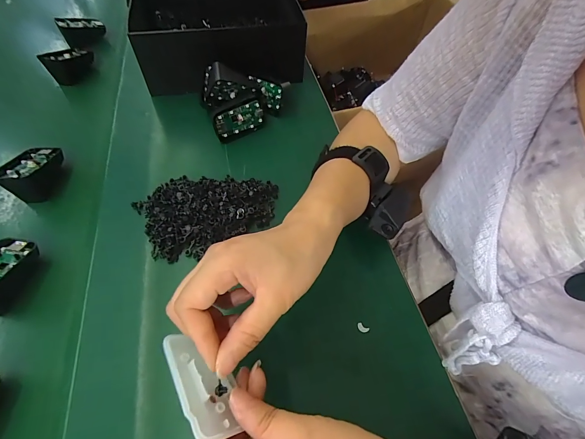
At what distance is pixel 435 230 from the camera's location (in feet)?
0.962

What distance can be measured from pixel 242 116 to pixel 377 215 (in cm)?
21.9

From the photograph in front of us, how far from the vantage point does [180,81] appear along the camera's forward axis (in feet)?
1.430

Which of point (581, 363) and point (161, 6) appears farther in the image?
point (161, 6)

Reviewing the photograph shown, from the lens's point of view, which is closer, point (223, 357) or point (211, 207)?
point (223, 357)

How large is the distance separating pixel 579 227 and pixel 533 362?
87 millimetres

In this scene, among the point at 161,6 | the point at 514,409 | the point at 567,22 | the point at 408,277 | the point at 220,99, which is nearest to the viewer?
the point at 567,22

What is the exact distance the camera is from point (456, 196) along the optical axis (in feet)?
0.818

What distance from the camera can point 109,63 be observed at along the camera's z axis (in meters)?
0.518

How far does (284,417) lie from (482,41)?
0.273 meters

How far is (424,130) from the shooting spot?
0.294 metres

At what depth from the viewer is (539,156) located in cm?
17.9

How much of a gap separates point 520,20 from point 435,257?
0.701ft

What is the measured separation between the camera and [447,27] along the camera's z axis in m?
0.236

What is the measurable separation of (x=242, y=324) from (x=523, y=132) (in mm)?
208

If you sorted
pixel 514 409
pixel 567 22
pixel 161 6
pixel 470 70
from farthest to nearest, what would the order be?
pixel 161 6, pixel 514 409, pixel 470 70, pixel 567 22

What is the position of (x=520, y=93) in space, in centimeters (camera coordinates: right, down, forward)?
(13.4, -7.4, 17.9)

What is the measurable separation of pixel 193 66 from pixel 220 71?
0.049 meters

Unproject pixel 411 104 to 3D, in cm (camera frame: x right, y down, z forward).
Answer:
(10.9, -10.5, 27.8)

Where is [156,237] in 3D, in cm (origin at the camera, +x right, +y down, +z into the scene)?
(-13.7, 1.8, 30.6)

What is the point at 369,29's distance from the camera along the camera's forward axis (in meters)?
0.839

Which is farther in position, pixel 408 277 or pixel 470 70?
pixel 408 277

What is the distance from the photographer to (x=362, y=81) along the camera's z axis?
827 millimetres
